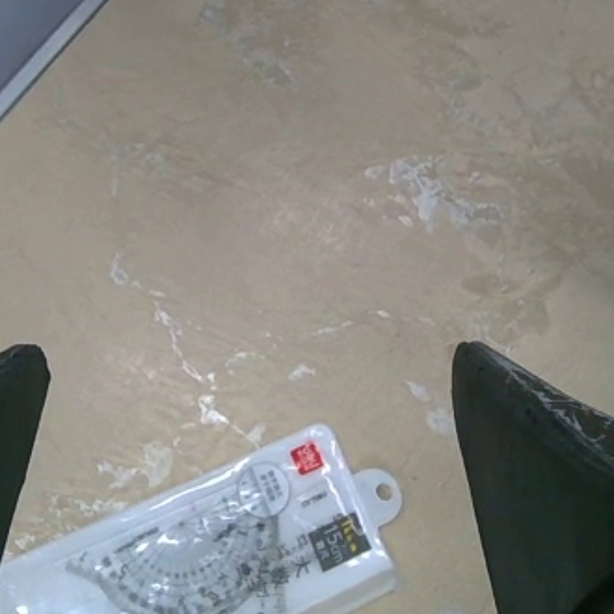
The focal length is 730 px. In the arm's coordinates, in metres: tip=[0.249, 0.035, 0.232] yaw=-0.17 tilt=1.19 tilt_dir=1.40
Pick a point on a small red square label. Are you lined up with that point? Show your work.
Small red square label: at (307, 460)
Going straight down, the gripper lands at: (261, 445)
Error right in the picture ≈ 0.023 m
Error up in the picture ≈ -0.007 m
Picture right, in the arm's axes = (cos(yaw), sin(yaw)) = (cos(-0.17), sin(-0.17)) = (0.986, -0.169)
Picture up, in the arm's axes = (-sin(yaw), cos(yaw)) = (0.169, 0.986)
Move = error right × picture right + error up × picture up = 0.023 × (0.986, -0.169) + (-0.007) × (0.169, 0.986) = (0.021, -0.011) m
New position = tip + move = (0.249, 0.035) + (0.021, -0.011) = (0.270, 0.024) m
Length of the move = √(0.021² + (-0.011)²) = 0.024 m
Lined up (within 0.02 m)? 0.024 ≥ 0.02, so no
